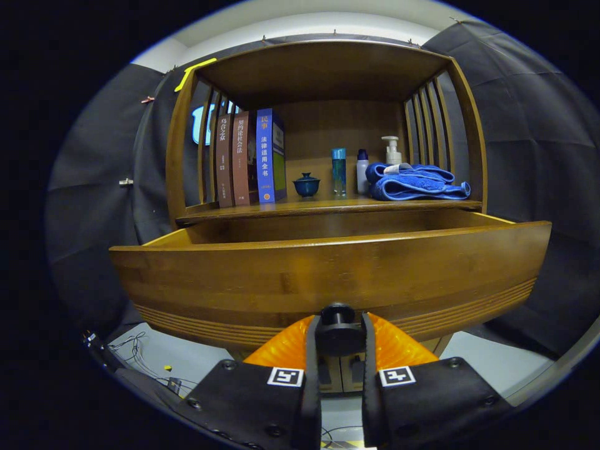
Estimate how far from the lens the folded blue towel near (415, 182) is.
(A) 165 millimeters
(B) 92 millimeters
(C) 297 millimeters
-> C
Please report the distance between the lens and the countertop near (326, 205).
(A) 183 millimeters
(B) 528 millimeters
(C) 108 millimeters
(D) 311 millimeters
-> D
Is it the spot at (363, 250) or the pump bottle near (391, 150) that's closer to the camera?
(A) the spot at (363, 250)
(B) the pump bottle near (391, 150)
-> A
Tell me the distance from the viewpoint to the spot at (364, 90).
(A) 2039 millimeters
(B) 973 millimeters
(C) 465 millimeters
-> C
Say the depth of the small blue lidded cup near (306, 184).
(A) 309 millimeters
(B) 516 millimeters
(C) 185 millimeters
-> B
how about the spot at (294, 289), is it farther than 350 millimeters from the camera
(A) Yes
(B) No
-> B
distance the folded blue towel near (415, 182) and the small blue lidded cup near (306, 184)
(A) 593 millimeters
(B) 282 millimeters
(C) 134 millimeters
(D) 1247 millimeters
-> B
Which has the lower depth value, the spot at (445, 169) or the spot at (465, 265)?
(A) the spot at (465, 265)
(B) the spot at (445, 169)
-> A
